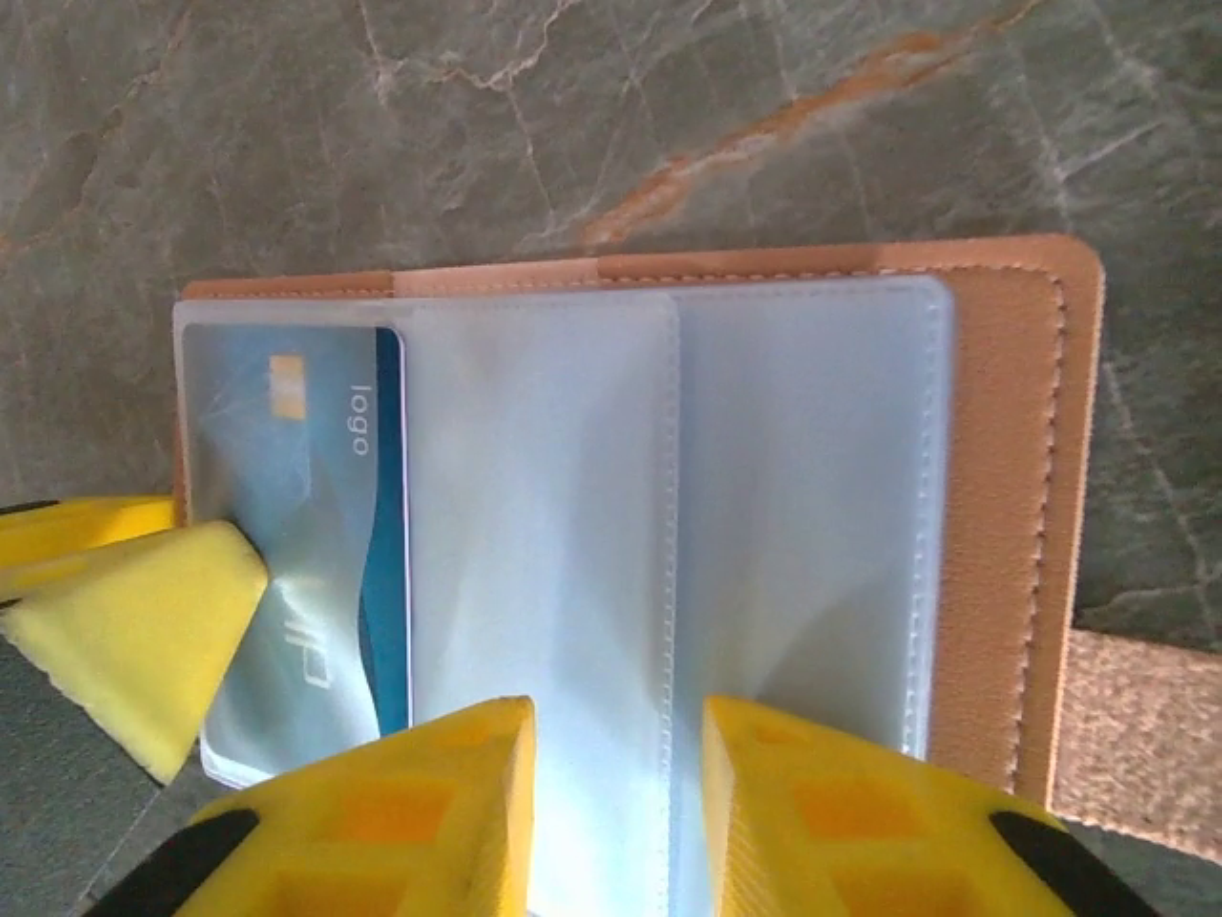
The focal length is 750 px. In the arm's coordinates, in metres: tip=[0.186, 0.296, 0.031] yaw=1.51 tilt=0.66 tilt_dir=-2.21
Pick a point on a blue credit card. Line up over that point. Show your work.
Blue credit card: pixel (327, 537)
Spot straight below the gripper: (653, 709)
Gap right in the picture ≈ -0.062 m
Gap up in the picture ≈ 0.016 m
Picture right, in the arm's axes = (cos(yaw), sin(yaw)) = (cos(1.51), sin(1.51)) = (0.061, 0.998)
Picture up, in the arm's axes = (-sin(yaw), cos(yaw)) = (-0.998, 0.061)
Move = gap right × picture right + gap up × picture up = -0.062 × (0.061, 0.998) + 0.016 × (-0.998, 0.061) = (-0.020, -0.061) m
New position = tip + move = (0.186, 0.296) + (-0.020, -0.061) = (0.166, 0.235) m
Distance to move = √((-0.020)² + (-0.061)²) = 0.064 m
Lined up already (within 0.02 m)? 0.064 ≥ 0.02, so no
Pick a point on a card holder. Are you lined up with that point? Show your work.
Card holder: pixel (993, 480)
Spot straight below the gripper: (653, 709)
Gap right in the picture ≈ 0.039 m
Gap up in the picture ≈ 0.033 m
Picture right, in the arm's axes = (cos(yaw), sin(yaw)) = (cos(1.51), sin(1.51)) = (0.061, 0.998)
Picture up, in the arm's axes = (-sin(yaw), cos(yaw)) = (-0.998, 0.061)
Move = gap right × picture right + gap up × picture up = 0.039 × (0.061, 0.998) + 0.033 × (-0.998, 0.061) = (-0.031, 0.041) m
New position = tip + move = (0.186, 0.296) + (-0.031, 0.041) = (0.155, 0.337) m
Distance to move = √((-0.031)² + 0.041²) = 0.051 m
Lined up (within 0.02 m)? 0.051 ≥ 0.02, so no
